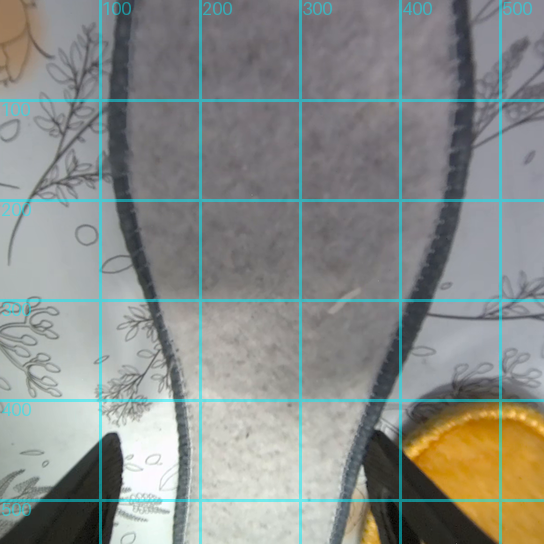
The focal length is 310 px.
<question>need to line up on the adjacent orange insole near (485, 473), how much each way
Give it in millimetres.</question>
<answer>75 millimetres to the right and 4 millimetres down, then it's aligned.</answer>
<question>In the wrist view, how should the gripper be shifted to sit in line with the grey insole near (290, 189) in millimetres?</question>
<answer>About 13 millimetres to the right and 71 millimetres up.</answer>
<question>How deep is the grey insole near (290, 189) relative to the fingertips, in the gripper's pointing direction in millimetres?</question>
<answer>About 16 millimetres.</answer>
